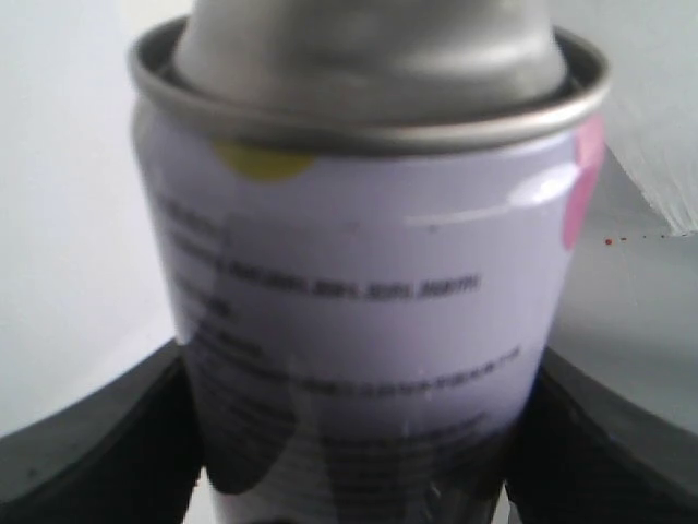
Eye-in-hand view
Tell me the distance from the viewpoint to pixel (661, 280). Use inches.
Roughly 32.0 inches.
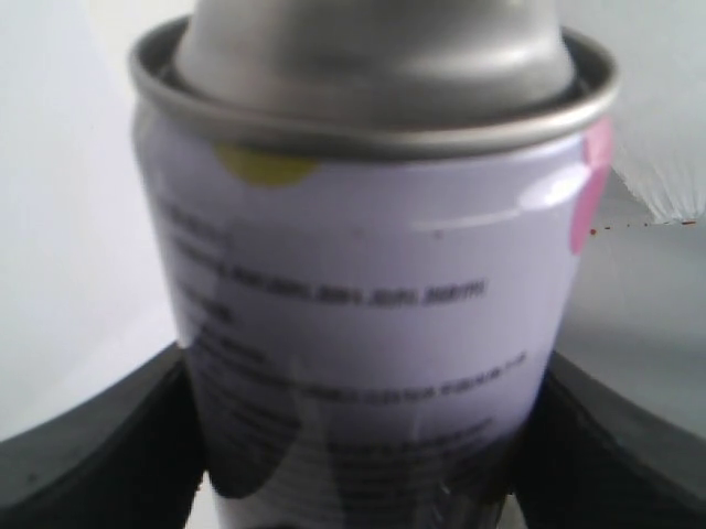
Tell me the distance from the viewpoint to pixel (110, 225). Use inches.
Roughly 8.9 inches.
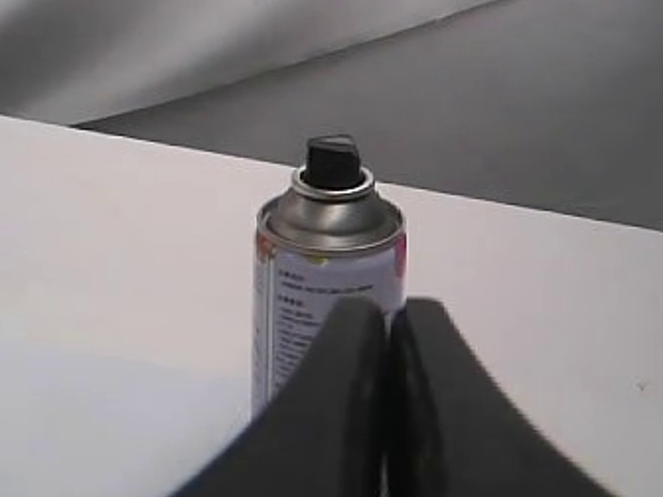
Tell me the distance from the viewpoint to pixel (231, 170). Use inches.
Roughly 30.1 inches.
